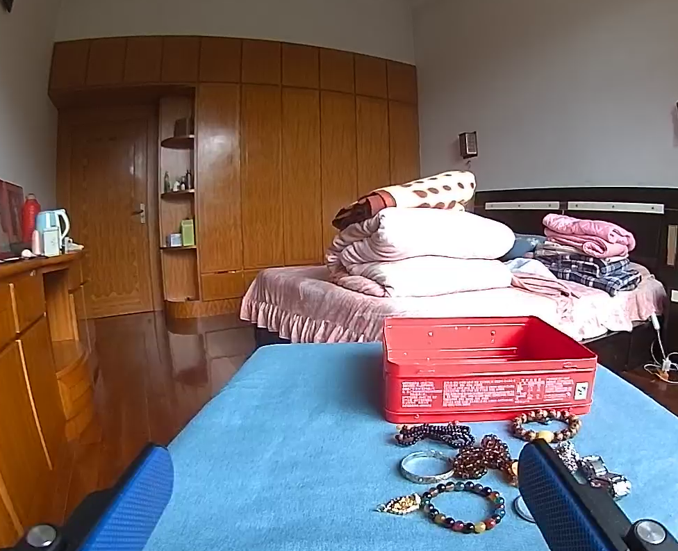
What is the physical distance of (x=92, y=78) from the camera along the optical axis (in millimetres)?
2925

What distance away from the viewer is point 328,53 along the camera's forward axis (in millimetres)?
3819

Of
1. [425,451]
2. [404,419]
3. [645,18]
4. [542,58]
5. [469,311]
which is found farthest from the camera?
[542,58]

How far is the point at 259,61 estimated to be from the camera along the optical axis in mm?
3539

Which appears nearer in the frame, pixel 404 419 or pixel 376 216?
pixel 404 419

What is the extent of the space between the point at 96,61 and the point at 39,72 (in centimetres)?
55.0

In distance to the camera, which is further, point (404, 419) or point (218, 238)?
point (218, 238)

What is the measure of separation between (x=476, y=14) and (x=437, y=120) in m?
1.203

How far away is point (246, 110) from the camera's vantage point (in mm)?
3548

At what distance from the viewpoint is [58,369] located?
131.0cm

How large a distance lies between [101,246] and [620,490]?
4.136 m

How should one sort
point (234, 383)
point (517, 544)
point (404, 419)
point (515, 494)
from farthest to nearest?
point (234, 383), point (404, 419), point (515, 494), point (517, 544)

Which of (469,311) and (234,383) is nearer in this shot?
(234,383)

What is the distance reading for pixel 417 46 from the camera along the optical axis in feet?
13.782

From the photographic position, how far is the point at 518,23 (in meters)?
2.976

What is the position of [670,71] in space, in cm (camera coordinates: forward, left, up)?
(190.2, -210.9, 140.5)

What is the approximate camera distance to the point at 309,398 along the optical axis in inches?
20.14

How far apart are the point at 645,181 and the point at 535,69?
1.318 meters

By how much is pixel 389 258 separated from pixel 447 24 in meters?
3.522

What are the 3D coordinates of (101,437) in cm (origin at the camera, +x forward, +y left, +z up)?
(139.7, 93.9, -60.7)

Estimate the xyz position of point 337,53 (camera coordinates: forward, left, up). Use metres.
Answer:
(3.861, 0.018, 2.221)

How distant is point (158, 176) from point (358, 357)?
3.650 m

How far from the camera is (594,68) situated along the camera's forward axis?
244.1 centimetres
